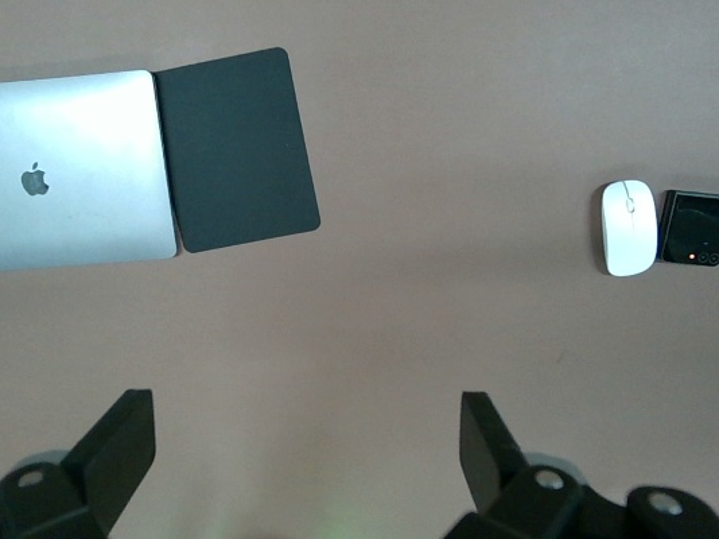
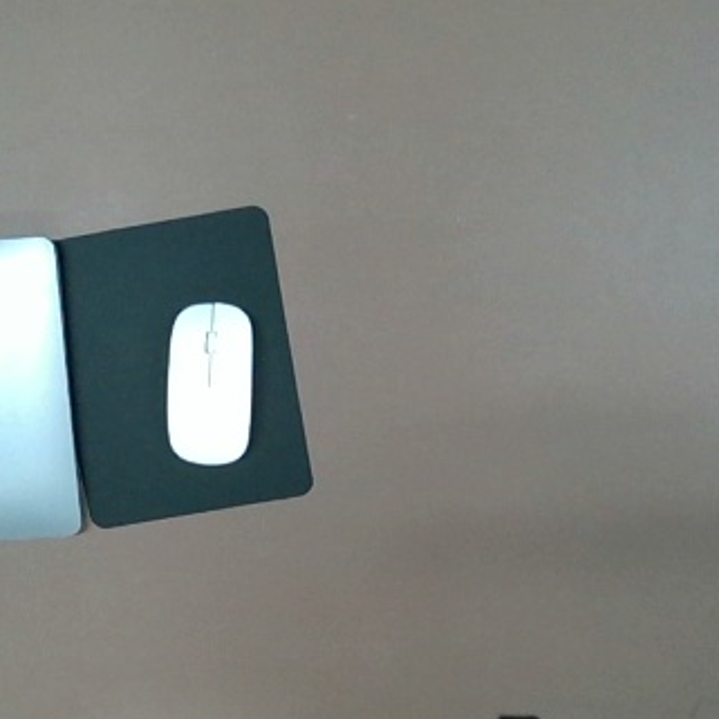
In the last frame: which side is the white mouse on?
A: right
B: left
B
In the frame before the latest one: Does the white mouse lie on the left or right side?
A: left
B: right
B
